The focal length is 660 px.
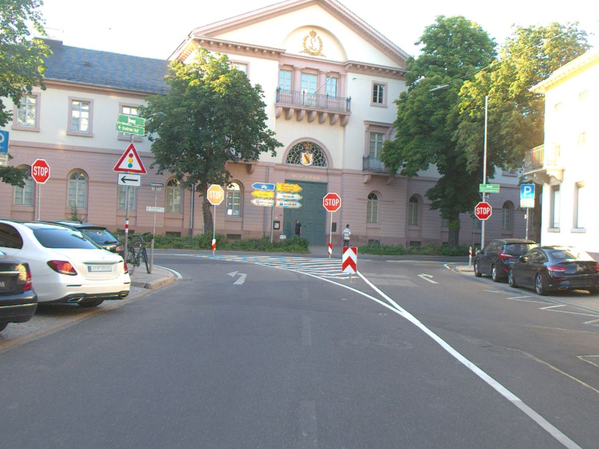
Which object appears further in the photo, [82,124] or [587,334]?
[82,124]

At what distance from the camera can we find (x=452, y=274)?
26159mm

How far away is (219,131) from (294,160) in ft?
58.3

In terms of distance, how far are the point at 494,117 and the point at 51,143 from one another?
26.9m

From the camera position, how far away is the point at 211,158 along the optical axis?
39.6 metres

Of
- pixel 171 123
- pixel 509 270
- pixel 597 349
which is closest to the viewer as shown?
pixel 597 349

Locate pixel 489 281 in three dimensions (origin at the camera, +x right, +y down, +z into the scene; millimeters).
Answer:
(6912, 1962, 23732)

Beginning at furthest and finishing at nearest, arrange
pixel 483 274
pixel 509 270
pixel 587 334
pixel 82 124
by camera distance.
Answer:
pixel 82 124
pixel 483 274
pixel 509 270
pixel 587 334

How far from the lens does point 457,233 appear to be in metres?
46.6

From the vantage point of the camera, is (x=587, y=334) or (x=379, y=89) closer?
(x=587, y=334)

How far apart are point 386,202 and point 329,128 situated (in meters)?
7.03

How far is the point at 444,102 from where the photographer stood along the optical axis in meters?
41.9

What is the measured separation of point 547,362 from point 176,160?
33395mm

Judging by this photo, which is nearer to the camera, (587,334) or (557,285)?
(587,334)

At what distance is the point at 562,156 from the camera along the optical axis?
96.1 feet

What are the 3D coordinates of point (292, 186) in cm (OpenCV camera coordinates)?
(-45, -230, 4230)

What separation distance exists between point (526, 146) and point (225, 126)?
17.0m

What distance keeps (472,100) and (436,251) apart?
12914 mm

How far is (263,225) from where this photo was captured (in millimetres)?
46920

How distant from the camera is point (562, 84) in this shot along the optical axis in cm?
2975

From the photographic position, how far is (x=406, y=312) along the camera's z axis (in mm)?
12784

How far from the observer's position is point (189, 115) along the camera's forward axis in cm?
3934

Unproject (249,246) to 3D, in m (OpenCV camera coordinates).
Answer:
(-3.04, 1.26, 40.96)
